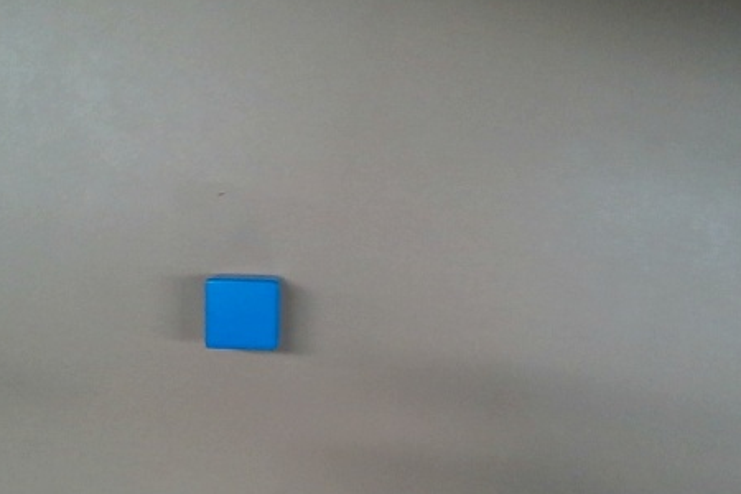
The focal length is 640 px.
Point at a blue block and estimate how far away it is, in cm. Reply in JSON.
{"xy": [242, 312], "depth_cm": 44.2}
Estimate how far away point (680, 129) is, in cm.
48.0
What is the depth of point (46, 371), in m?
0.495
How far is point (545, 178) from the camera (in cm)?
48.3
